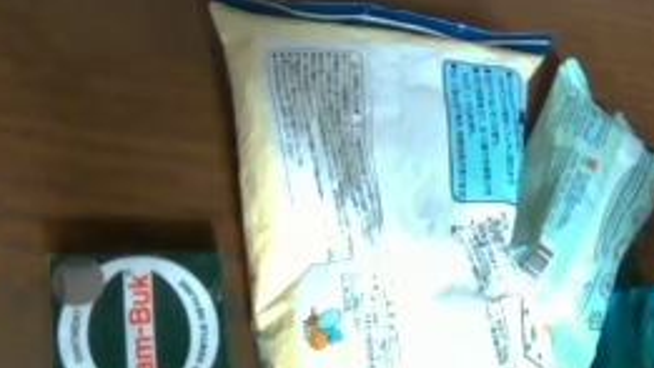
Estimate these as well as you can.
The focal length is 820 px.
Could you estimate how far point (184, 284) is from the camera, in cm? 30.6 cm
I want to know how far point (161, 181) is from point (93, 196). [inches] 1.0 in
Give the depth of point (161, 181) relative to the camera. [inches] 13.3 in
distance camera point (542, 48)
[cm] 33.4 cm
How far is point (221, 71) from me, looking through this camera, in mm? 357 mm
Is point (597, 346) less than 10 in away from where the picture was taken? No
